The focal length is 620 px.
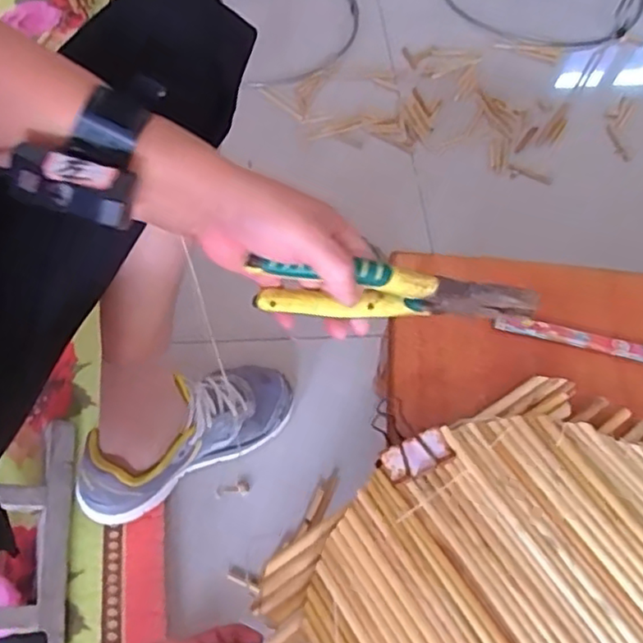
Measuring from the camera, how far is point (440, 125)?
983mm

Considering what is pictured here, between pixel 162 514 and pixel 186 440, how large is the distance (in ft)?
0.371

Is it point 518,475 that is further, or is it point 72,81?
point 518,475

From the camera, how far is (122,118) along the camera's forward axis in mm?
353

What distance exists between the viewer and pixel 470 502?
0.453m

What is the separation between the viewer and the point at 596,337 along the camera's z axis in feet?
1.778

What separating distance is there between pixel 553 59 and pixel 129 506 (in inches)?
39.19

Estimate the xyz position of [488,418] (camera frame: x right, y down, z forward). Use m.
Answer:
(0.119, 0.071, 0.484)

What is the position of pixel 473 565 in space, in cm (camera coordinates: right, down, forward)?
(9.6, 15.9, 43.3)

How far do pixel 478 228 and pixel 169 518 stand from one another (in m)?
0.617

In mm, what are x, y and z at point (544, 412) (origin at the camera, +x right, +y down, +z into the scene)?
(163, 67, 496)

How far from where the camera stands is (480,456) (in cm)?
46.8

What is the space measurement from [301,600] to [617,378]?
0.309 m

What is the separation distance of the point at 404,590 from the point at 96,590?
1.155ft

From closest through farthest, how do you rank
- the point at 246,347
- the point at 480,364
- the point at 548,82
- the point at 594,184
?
the point at 480,364 < the point at 246,347 < the point at 594,184 < the point at 548,82

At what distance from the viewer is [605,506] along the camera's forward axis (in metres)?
0.458

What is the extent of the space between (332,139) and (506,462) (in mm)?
647

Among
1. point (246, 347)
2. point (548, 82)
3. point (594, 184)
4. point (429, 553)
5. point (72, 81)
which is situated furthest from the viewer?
point (548, 82)

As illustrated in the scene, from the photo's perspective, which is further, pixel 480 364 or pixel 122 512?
pixel 122 512

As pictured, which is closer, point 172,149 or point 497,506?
point 172,149

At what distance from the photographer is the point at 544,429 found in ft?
1.589

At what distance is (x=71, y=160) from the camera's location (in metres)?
0.329

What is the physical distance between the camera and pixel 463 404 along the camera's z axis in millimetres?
504
